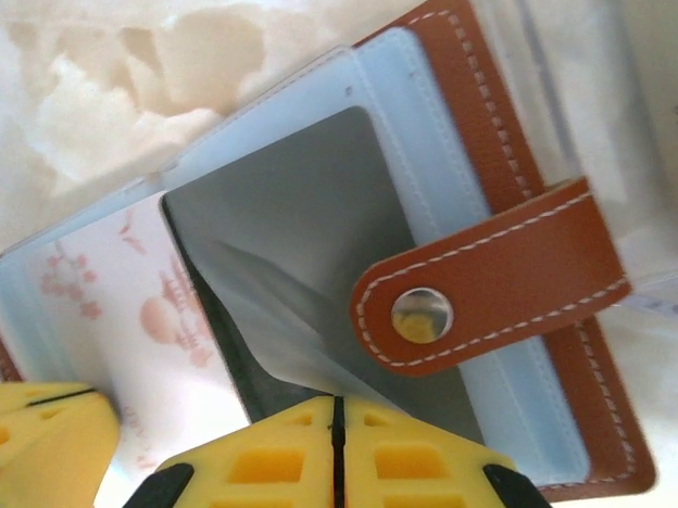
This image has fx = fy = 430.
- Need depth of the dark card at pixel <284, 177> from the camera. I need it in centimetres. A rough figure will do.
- I'd estimate 9 centimeters.
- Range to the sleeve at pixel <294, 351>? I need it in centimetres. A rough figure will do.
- Around 9 centimeters.
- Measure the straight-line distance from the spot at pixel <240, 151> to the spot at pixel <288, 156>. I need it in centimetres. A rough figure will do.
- They're about 1 centimeter apart.
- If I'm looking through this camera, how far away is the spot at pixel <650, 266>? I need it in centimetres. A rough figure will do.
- It's roughly 9 centimeters from the lens.
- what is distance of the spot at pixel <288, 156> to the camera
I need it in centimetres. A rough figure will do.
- I'd say 9 centimeters.
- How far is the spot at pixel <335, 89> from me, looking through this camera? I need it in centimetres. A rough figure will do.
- Depth: 8 centimeters.
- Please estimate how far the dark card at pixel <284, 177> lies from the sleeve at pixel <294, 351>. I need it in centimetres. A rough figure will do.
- Estimated: 4 centimeters.
